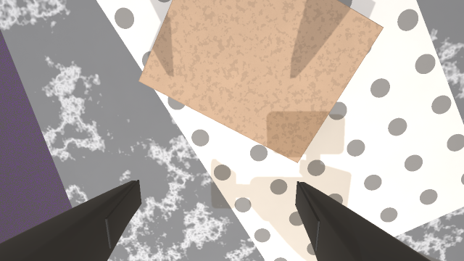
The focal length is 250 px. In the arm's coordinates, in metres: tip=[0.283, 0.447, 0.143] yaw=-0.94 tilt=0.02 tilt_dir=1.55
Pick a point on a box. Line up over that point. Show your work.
Box: pixel (260, 64)
Going straight down, the gripper lands at: (228, 132)
Gap right in the image: about 0.031 m
Gap up in the image: about 0.076 m
Image right, in the arm's axes = (cos(yaw), sin(yaw)) = (cos(-0.94), sin(-0.94)) = (0.590, -0.808)
Image up, in the arm's axes = (-sin(yaw), cos(yaw)) = (0.808, 0.590)
Move = gap right * image right + gap up * image up = 0.031 * (0.590, -0.808) + 0.076 * (0.808, 0.590) = (0.080, 0.020) m
Goal = tip + move = (0.283, 0.447) + (0.080, 0.020) = (0.363, 0.467) m
Length of the move = sqrt(0.080^2 + 0.020^2) = 0.082 m
Lined up before moving (within 0.02 m)? 0.082 >= 0.02, so no
